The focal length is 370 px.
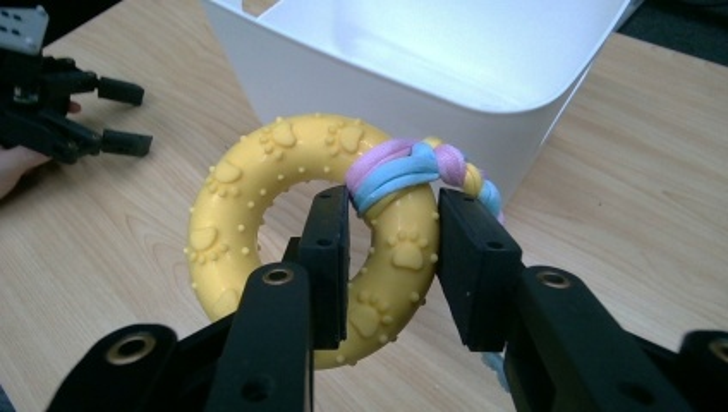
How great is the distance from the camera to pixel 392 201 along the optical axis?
0.099m

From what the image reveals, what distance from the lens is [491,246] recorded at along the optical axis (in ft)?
0.251

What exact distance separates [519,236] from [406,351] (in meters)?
0.124

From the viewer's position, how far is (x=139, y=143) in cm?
34.3

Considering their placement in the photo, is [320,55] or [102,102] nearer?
[320,55]

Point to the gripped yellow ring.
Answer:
(400, 241)

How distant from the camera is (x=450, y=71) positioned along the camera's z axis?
372 mm

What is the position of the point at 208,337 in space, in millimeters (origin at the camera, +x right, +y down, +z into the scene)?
(-28, 24, 68)

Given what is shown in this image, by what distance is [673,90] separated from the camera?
0.348 m

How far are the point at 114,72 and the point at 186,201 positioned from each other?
0.232 meters

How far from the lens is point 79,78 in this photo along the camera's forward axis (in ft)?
1.154

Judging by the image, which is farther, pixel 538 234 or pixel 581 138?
pixel 581 138

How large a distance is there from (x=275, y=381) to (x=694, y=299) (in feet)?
1.047

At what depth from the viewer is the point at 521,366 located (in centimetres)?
7.2

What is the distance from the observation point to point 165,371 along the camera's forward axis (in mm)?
56

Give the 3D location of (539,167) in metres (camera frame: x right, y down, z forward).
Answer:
(0.152, -0.034, 0.319)

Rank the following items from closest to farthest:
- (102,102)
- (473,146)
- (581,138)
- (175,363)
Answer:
(175,363)
(473,146)
(581,138)
(102,102)

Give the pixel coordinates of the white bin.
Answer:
(479, 103)
